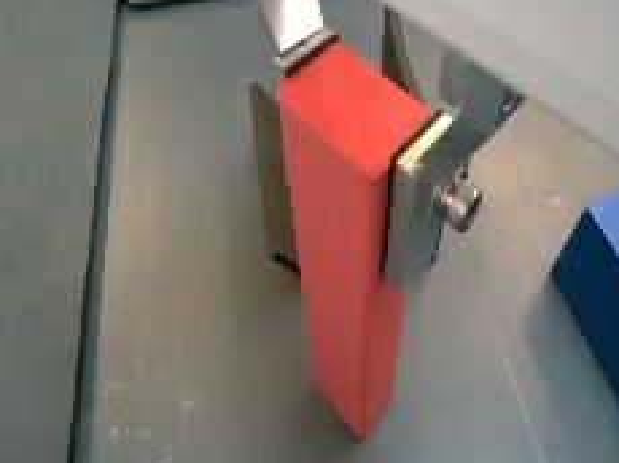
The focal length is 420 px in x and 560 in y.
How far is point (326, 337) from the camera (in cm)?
20.2
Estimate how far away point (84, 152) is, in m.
0.30
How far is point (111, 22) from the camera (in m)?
0.39
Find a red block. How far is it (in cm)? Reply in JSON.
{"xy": [343, 122], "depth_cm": 12.2}
